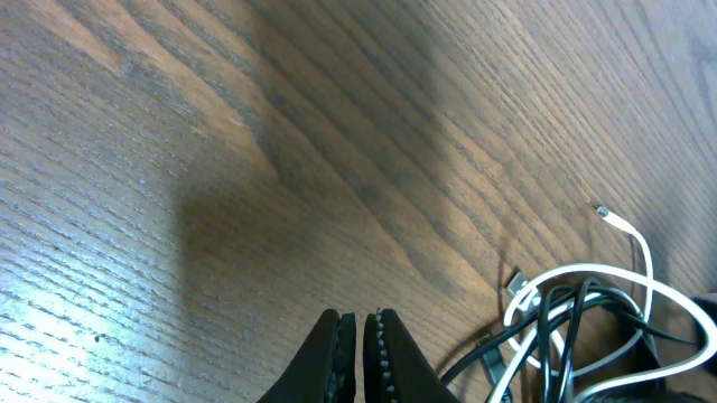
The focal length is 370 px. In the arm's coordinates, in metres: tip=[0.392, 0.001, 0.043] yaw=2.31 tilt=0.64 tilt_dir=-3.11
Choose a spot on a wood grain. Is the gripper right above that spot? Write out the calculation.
Wood grain: at (282, 158)
Spot straight below the gripper: (298, 288)
Offset right in the image: about -0.007 m
Offset up in the image: about 0.051 m
Image right, in the arm's axes = (cos(yaw), sin(yaw)) = (cos(2.31), sin(2.31)) = (-0.674, 0.739)
Image up, in the arm's axes = (-sin(yaw), cos(yaw)) = (-0.739, -0.674)
Move = offset right * image right + offset up * image up = -0.007 * (-0.674, 0.739) + 0.051 * (-0.739, -0.674) = (-0.033, -0.040) m
New position = tip + move = (0.392, 0.001) + (-0.033, -0.040) = (0.359, -0.039) m
Length of the move = sqrt((-0.033)^2 + (-0.040)^2) = 0.052 m
Lined up (within 0.02 m)? 0.052 >= 0.02, so no
